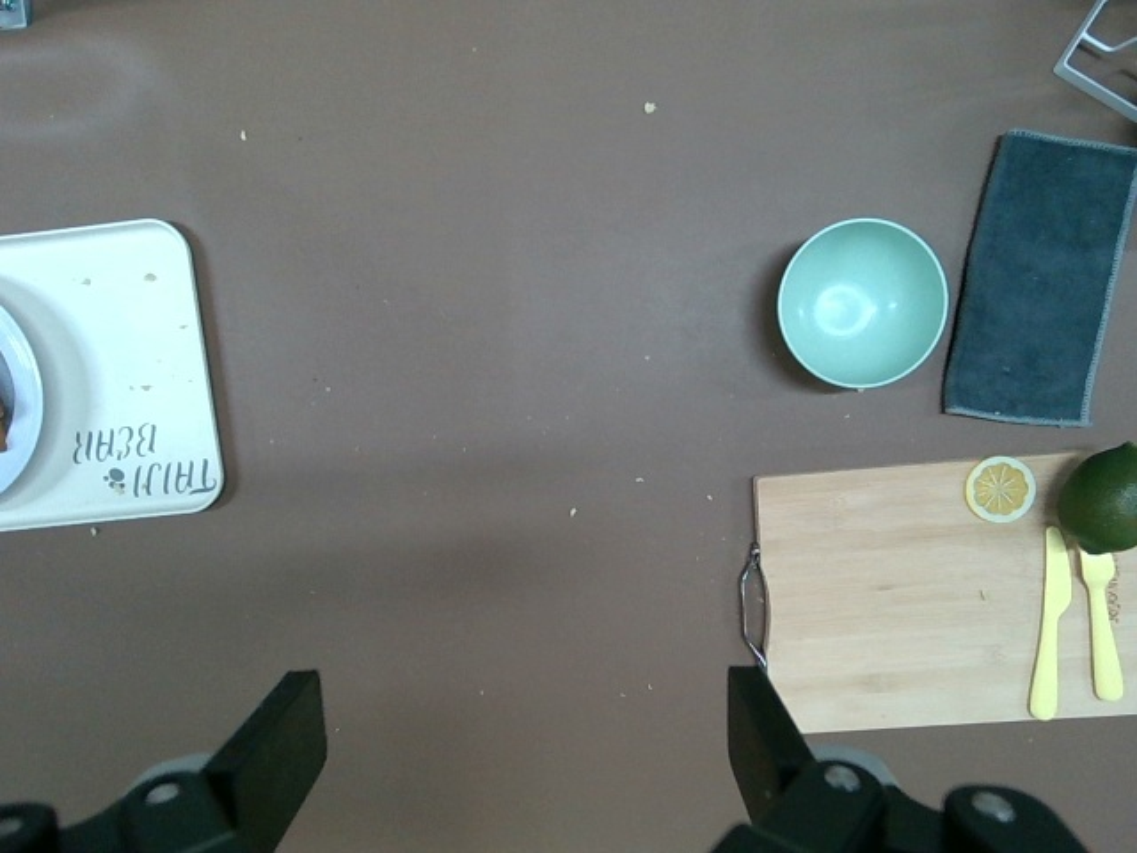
> Of the two sideways gaps around the plate at (22, 382), is the gap to the left border the smaller one?
Yes.
> To centre the green bowl at (862, 297), which direction would be productive to pan, right or left?
Right.
